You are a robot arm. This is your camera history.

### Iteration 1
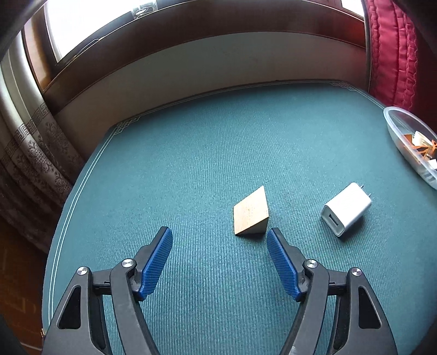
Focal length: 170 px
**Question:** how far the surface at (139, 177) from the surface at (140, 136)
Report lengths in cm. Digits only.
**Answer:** 13.2


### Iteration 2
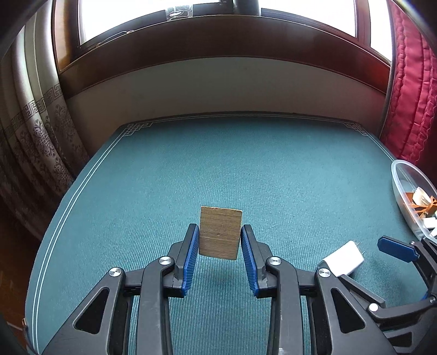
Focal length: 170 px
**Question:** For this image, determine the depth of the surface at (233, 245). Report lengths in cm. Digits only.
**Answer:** 11.4


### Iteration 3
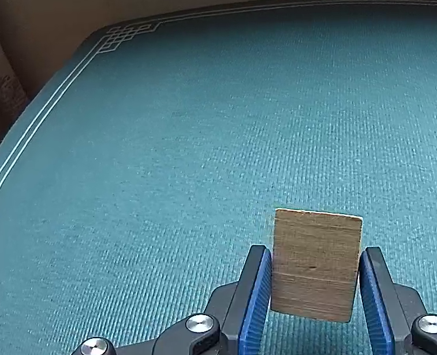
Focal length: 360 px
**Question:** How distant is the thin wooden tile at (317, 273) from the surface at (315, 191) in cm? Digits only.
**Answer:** 8.2

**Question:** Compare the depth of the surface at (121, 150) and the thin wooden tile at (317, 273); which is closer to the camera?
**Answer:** thin wooden tile at (317, 273)

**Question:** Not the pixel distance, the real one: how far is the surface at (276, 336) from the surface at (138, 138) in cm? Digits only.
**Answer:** 17.6

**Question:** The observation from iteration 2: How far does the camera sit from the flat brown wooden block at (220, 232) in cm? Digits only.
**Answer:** 11.5


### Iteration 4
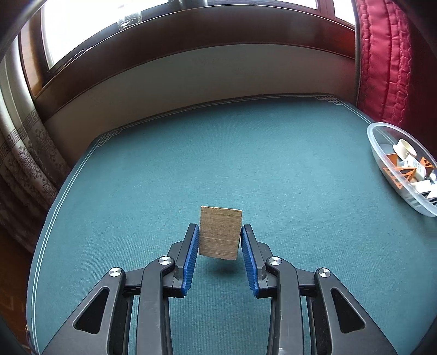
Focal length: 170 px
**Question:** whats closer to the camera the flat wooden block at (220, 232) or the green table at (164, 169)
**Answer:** flat wooden block

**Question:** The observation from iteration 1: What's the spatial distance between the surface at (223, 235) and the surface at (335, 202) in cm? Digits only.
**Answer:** 10.0

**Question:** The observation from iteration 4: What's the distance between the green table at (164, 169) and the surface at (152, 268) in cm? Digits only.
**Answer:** 18.4

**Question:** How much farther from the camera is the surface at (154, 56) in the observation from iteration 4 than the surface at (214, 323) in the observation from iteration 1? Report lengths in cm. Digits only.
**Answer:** 20.3

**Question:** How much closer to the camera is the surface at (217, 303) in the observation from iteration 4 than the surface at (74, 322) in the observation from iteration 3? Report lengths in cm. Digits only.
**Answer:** 6.0

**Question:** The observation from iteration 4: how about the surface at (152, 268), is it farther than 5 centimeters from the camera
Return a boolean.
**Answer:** true

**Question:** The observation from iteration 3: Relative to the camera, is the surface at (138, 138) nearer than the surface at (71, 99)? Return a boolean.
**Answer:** true

